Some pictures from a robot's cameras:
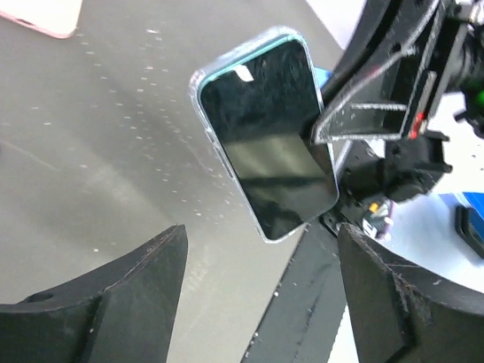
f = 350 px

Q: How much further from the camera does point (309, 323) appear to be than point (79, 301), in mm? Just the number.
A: 356
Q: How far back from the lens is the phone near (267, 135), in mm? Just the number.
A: 222
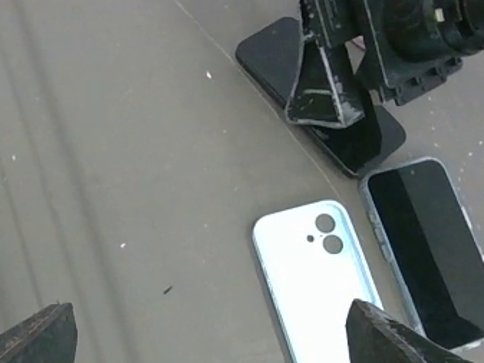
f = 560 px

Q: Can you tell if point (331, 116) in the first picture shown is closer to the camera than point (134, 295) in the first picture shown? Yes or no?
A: No
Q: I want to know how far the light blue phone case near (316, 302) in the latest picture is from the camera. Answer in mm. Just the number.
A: 416
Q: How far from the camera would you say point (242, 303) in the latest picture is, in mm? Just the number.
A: 406
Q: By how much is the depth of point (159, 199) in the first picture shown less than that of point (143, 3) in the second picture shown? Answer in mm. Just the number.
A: 125
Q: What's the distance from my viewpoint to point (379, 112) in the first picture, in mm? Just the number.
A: 254
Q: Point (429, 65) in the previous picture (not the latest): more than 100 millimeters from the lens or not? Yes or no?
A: Yes
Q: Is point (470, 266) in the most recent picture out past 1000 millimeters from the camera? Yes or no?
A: No
